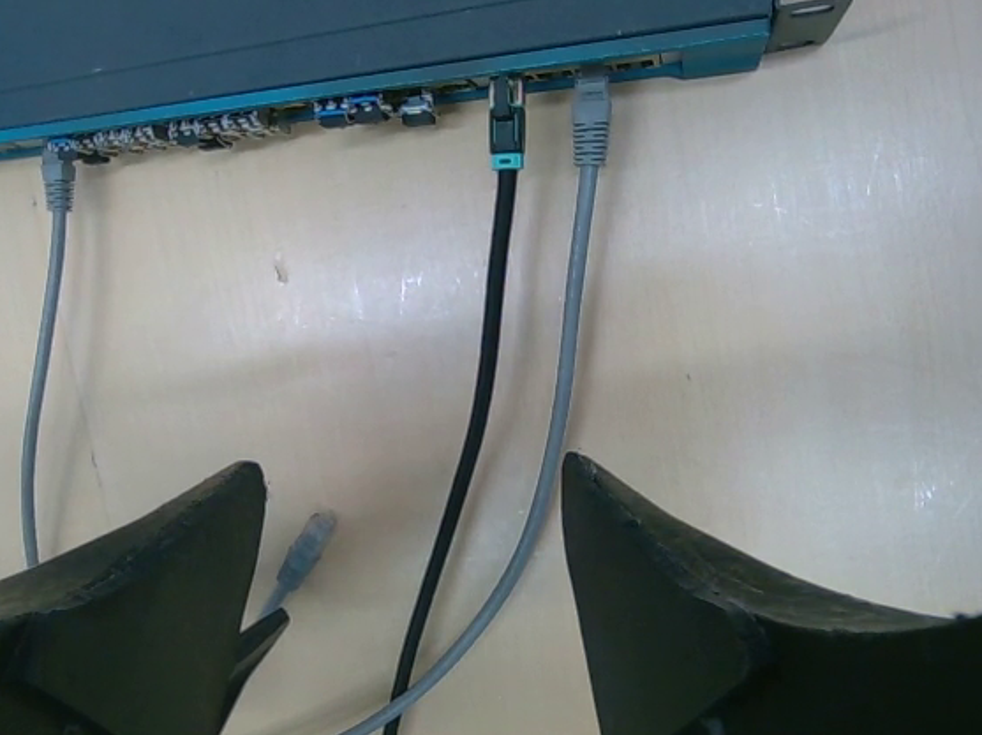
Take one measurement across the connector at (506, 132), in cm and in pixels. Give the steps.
Physical size ≈ 3.1 cm
Edge pixels: (506, 76), (506, 170)
Size in pixels = 170 - 76 = 94 px
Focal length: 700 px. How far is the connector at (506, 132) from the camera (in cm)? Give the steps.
Distance = focal length * physical size / size in pixels = 700 * 3.1 / 94 = 23.1 cm
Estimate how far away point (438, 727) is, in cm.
32.3
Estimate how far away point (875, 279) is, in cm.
23.7
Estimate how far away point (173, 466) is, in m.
0.355
